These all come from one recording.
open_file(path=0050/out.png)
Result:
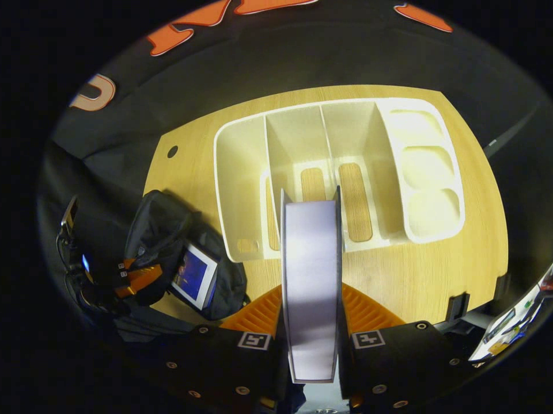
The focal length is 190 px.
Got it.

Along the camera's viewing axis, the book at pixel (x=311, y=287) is 11 centimetres out.
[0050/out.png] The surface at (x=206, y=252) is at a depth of 39 centimetres.
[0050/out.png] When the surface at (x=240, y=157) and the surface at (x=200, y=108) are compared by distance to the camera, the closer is the surface at (x=240, y=157).
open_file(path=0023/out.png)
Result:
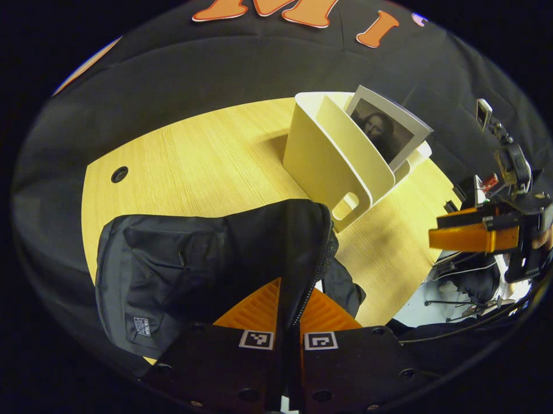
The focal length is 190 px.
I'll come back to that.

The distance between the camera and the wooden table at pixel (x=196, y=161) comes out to 39 centimetres.
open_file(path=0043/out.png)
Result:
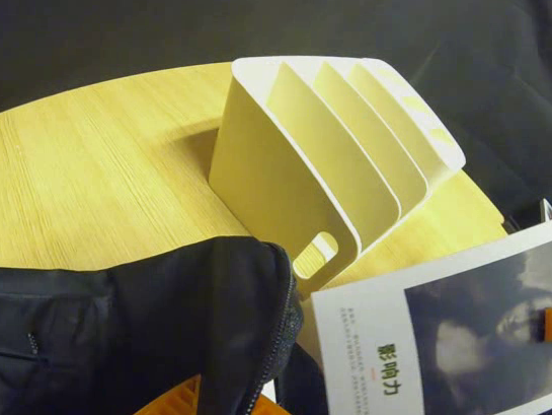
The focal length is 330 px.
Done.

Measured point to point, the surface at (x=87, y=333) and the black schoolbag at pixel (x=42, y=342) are 5 centimetres apart.
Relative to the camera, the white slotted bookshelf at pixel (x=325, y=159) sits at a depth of 37 centimetres.
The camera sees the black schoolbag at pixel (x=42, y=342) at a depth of 20 centimetres.
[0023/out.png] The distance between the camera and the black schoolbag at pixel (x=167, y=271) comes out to 25 centimetres.
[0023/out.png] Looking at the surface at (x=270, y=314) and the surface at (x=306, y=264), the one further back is the surface at (x=306, y=264).
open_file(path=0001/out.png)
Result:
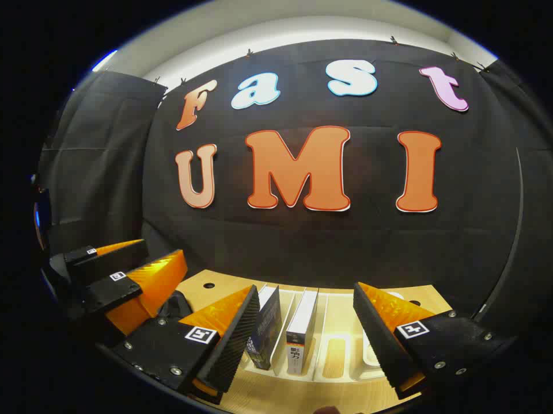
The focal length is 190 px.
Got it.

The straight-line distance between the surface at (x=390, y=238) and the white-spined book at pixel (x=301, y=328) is 47 centimetres.
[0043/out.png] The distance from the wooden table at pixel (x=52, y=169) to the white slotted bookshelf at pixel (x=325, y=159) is 35 centimetres.
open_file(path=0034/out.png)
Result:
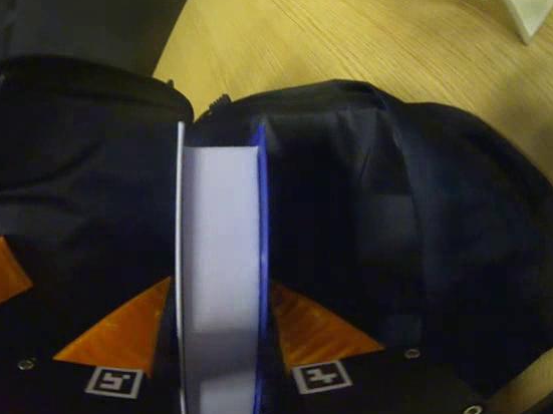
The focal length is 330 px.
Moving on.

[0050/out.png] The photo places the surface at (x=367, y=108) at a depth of 21 centimetres.
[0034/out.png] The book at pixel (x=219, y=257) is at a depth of 12 centimetres.
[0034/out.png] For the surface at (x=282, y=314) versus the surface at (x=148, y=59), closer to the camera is the surface at (x=282, y=314).
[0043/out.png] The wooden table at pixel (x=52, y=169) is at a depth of 36 centimetres.
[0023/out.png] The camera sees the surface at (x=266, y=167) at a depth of 41 centimetres.
